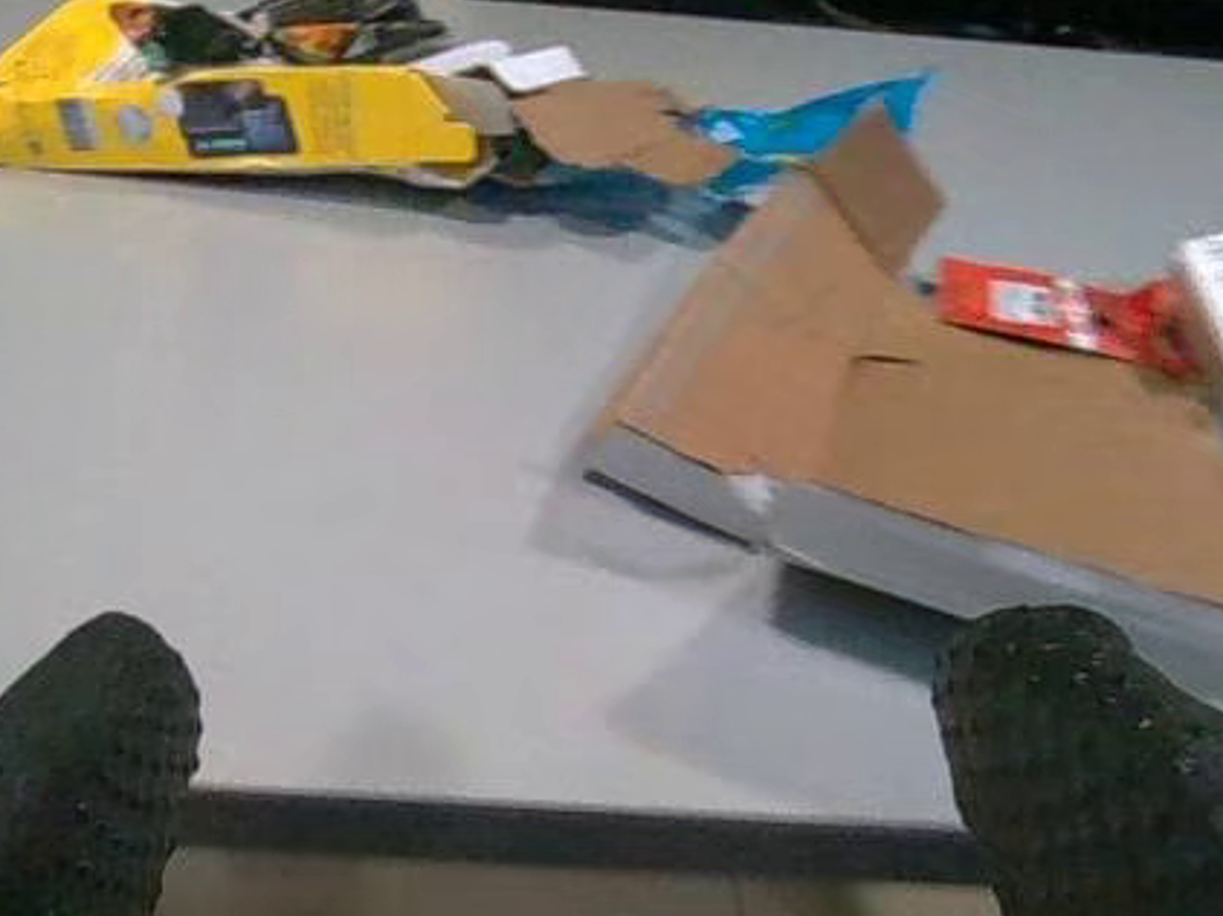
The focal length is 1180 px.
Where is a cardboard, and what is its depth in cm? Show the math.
Position in the image: (598, 126)
Opposite edges: (513, 105), (732, 149)
Apparent size = sqrt((732 - 513)^2 + (149 - 105)^2) = 223 px
Real size: about 8.4 cm
Depth = focal length * real size / apparent size = 1180 * 8.4 / 223 = 44.4 cm
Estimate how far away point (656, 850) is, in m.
0.21
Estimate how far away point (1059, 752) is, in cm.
8.2
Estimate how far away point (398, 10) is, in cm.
46.5
